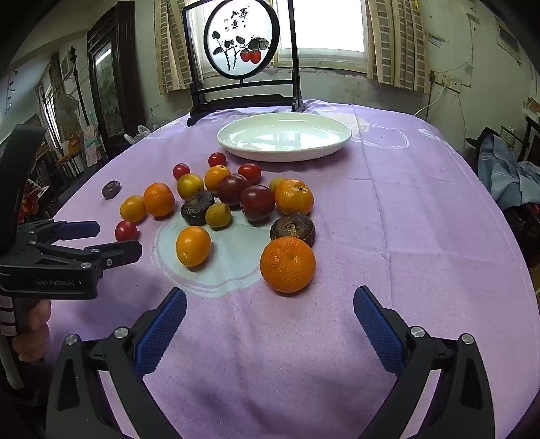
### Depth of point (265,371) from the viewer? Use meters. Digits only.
0.120

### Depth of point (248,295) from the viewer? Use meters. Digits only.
0.165

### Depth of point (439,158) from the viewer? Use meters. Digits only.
0.308

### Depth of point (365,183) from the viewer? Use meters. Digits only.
0.267

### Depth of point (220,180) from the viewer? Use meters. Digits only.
0.257

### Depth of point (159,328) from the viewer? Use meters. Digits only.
0.075

